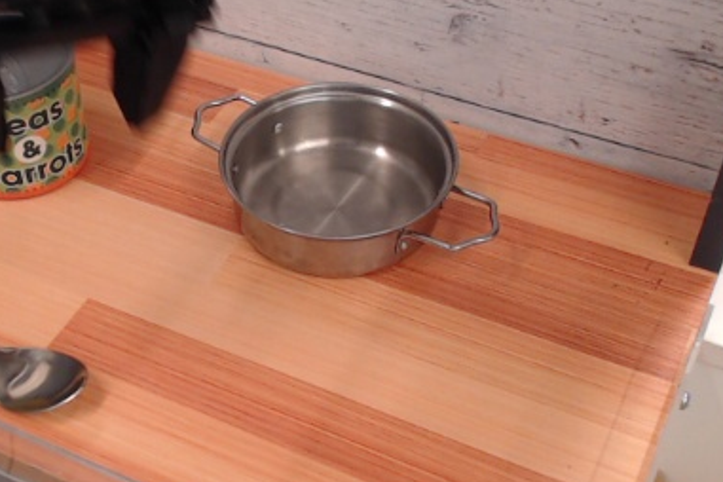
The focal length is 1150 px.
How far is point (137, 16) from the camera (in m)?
0.384
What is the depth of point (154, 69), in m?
0.394
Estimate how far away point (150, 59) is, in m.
0.391
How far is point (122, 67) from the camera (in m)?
0.423
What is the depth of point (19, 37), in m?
0.371
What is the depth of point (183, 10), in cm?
38.2
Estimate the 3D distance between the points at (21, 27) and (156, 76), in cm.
5.1
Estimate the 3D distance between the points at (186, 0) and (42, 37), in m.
0.049
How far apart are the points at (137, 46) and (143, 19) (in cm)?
1.8
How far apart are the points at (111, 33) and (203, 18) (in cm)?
3.4
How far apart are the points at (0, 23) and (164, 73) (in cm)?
5.9
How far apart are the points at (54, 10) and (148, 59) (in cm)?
3.6
